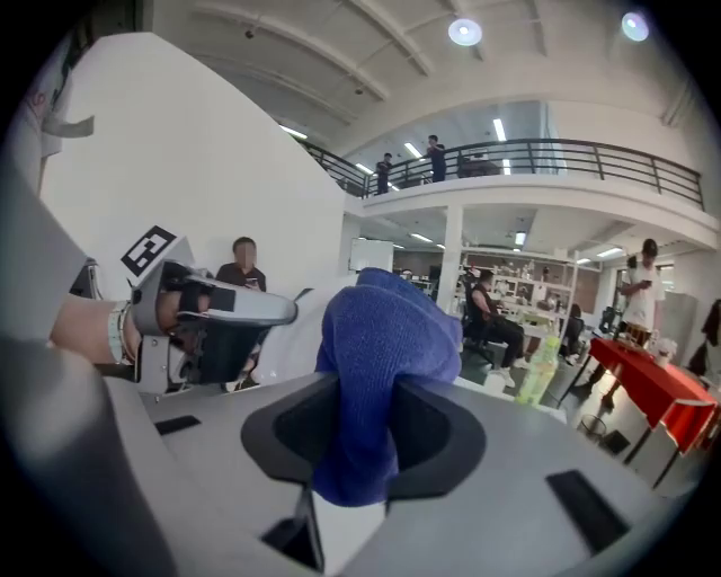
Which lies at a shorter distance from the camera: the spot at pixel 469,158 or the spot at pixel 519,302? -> the spot at pixel 519,302
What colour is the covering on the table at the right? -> Red
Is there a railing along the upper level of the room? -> Yes, a dark railing runs along the upper level.
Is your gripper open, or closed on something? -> It is closed on a piece of fabric.
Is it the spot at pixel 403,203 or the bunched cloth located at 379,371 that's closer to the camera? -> the bunched cloth located at 379,371
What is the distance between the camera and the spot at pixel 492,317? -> about 1.62m
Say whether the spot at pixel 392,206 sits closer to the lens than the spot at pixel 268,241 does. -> nope
